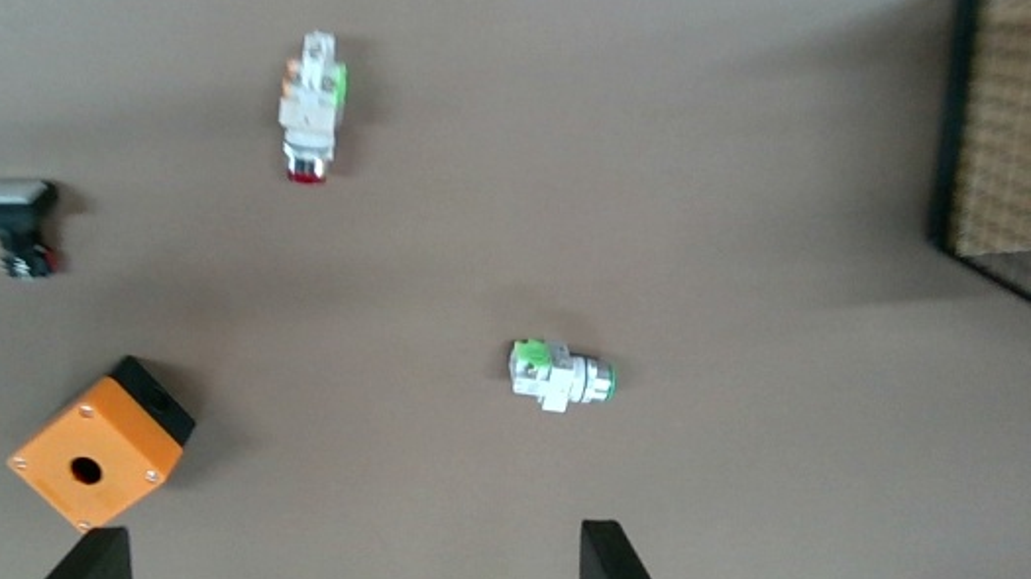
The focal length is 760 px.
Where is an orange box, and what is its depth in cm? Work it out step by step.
Pixel: (101, 444)
Edge pixels: (69, 406), (147, 495)
Apparent size = √((147 - 69)² + (495 - 406)²) = 118 px
Physical size ≈ 7.4 cm
Distance = focal length · physical size / apparent size = 760 · 7.4 / 118 = 47.7 cm
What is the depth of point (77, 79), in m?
0.452
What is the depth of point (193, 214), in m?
0.478
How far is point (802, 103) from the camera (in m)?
0.430
